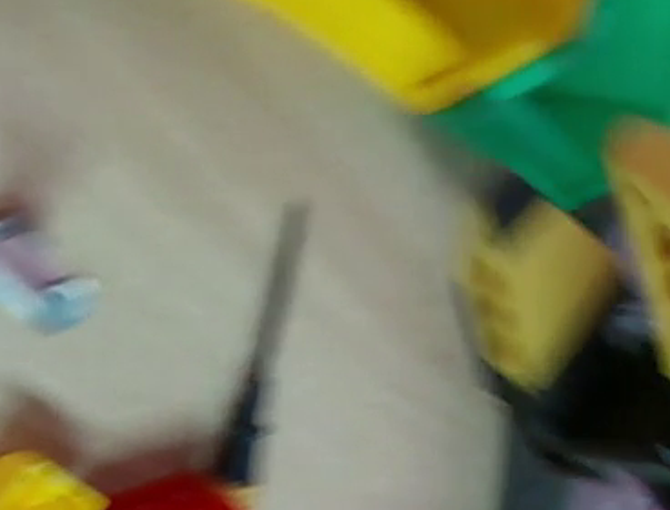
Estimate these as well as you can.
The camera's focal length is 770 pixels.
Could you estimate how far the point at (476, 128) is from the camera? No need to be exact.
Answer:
29 centimetres
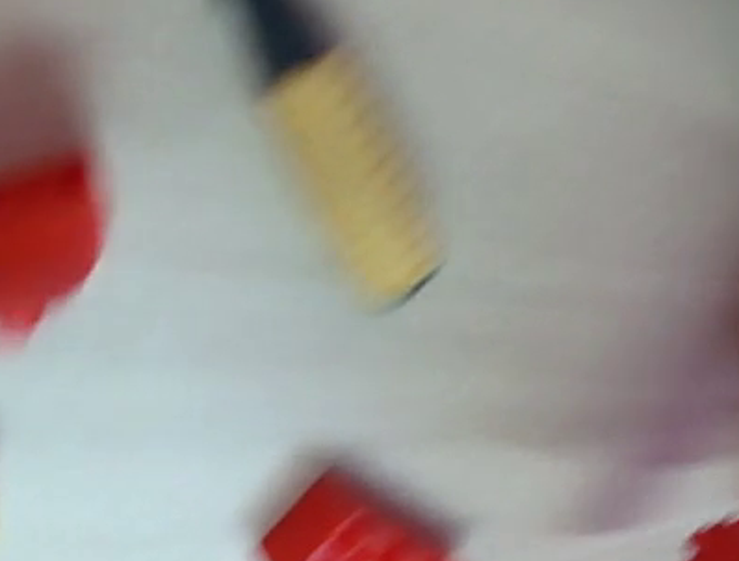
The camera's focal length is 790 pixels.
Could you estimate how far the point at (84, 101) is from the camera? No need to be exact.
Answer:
15 centimetres
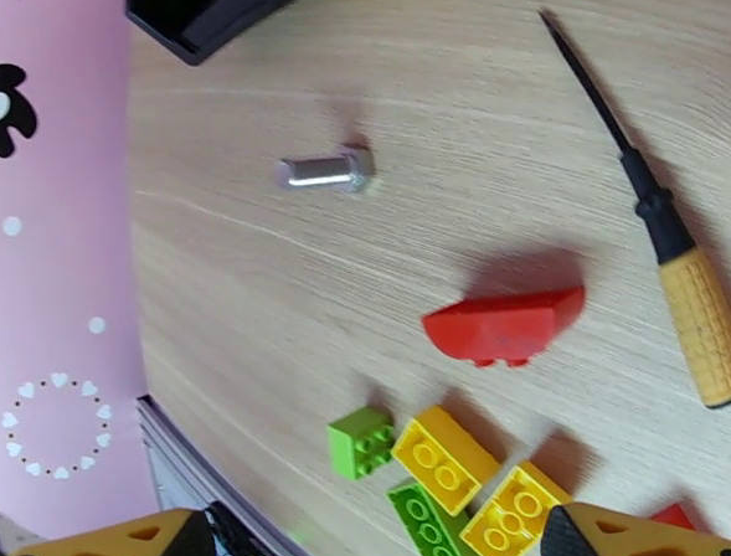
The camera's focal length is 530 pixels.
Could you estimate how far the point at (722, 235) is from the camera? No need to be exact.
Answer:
15 centimetres
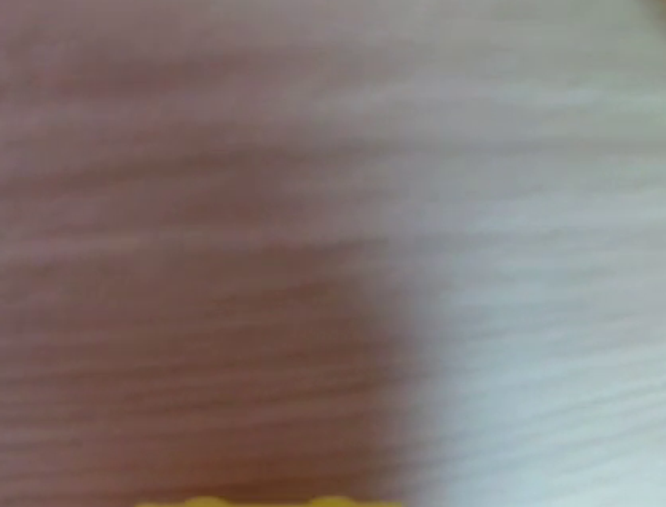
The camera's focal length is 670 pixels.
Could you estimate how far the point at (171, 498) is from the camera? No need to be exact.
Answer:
9 centimetres
